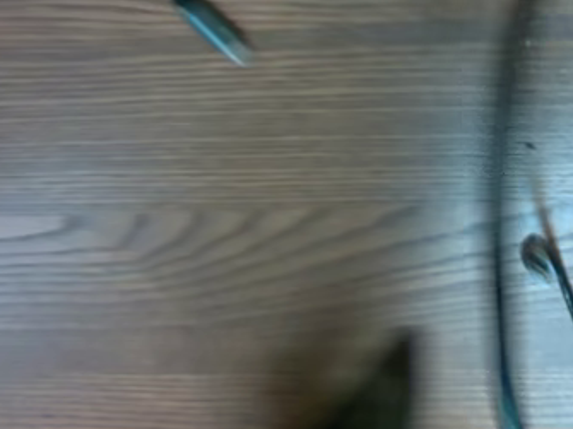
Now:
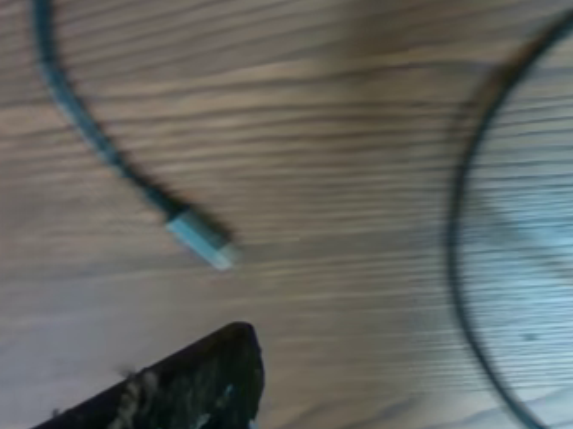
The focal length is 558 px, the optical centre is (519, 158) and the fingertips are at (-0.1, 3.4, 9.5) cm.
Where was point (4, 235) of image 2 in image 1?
[14, 3]
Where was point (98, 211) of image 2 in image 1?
out of view
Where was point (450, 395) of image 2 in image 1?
[448, 204]
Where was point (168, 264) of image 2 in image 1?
[180, 48]
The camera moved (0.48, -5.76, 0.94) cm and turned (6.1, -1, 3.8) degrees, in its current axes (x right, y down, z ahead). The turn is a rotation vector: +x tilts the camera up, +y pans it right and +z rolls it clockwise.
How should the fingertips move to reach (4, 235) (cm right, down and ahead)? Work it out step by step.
Same point in image 1: (14, 3)
Lens distortion: small
With the camera's turn undone = (14, 3) rotated by (-6.1, 1, -3.8) degrees = (34, 99)
Shift in y = 99 - 235 = -136 px
Pixels from centre = 99 - 158 = -59 px
Depth = (focal length · move down - pixels from centre · move ahead) / shift = (558 · (-5.76) - (-59) · 0.94) / (-136) = (-3214.08 - (-55.46)) / (-136) = -3158.62 / (-136) = 23.2 cm
Right of the camera ≈ -21.7 cm
Down from the camera ≈ 3.2 cm
From the fingertips = (right, down, depth) - fingertips = (-21.7, 3.2, 23.2) - (-0.1, 3.4, 9.5) = (-21.6, -0.2, 13.7) cm
Between the fingers? no
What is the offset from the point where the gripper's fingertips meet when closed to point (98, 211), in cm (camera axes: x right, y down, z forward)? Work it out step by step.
Same point in image 1: out of view, so can't triangulate
Estimated depth ≈ 22.6 cm
Right of the camera ≈ -17.3 cm
Down from the camera ≈ 2.1 cm
From the fingertips = (right, down, depth) - fingertips = (-17.3, 2.1, 22.6) - (-0.1, 3.4, 9.5) = (-17.2, -1.3, 13.1) cm
Between the fingers? no
